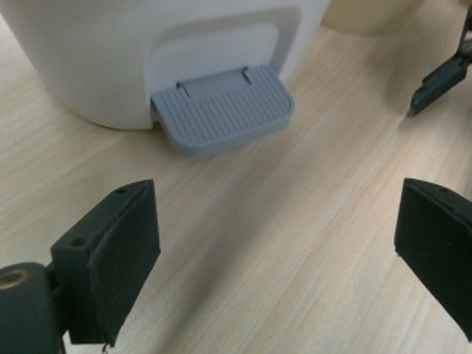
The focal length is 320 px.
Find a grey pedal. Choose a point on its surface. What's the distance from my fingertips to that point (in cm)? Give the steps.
Where the fingertips would meet: at (273, 198), depth ≈ 11.4 cm
Grey pedal: at (226, 108), depth ≈ 15.9 cm
Forward = object depth - fingertip depth = 15.9 - 11.4 = 4.5 cm
Right of the fingertips ≈ -2.0 cm
Down from the fingertips ≈ -4.2 cm
Distance = √(forward² + right² + down²) = √(4.5² + (-2.0)² + (-4.2)²) = 6.5 cm
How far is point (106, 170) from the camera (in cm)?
16.8
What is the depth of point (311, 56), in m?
0.234
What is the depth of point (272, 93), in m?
0.169
